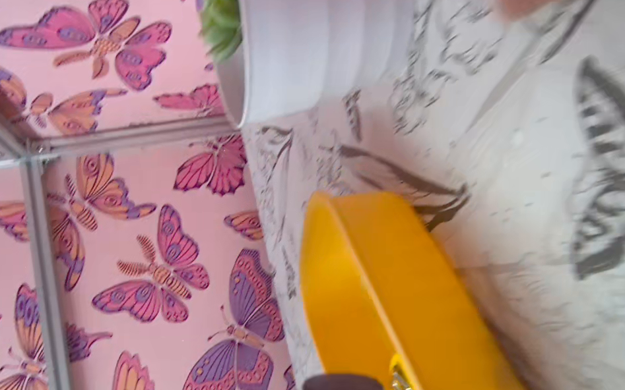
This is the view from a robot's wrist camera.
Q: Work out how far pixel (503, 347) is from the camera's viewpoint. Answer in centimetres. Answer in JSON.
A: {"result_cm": 25.7}
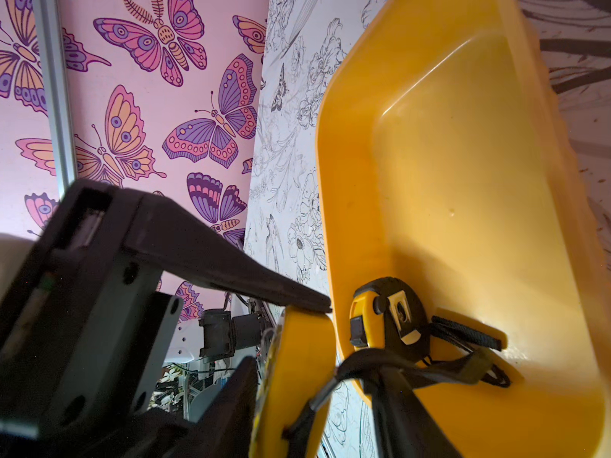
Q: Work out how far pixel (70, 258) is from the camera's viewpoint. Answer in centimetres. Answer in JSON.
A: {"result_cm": 7.0}
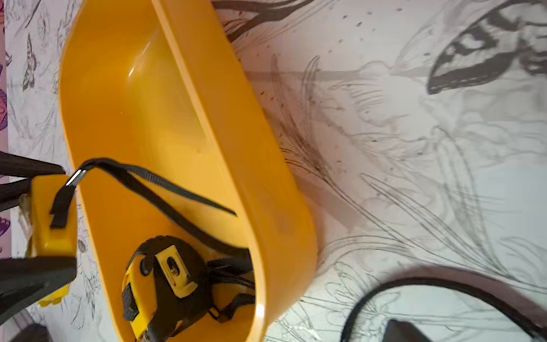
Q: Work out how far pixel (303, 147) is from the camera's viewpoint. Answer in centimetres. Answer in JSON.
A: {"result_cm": 22.2}
